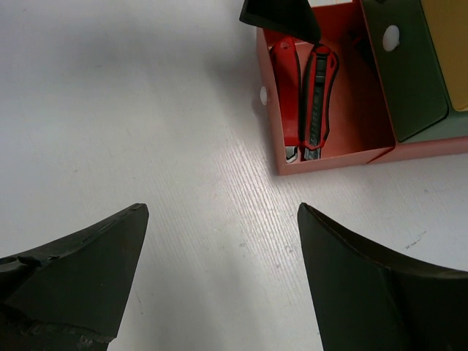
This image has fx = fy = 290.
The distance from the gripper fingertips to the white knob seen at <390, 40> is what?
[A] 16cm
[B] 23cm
[B]

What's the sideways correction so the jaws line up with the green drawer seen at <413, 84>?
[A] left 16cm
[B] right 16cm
[B]

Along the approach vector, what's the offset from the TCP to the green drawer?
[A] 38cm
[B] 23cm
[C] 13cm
[C]

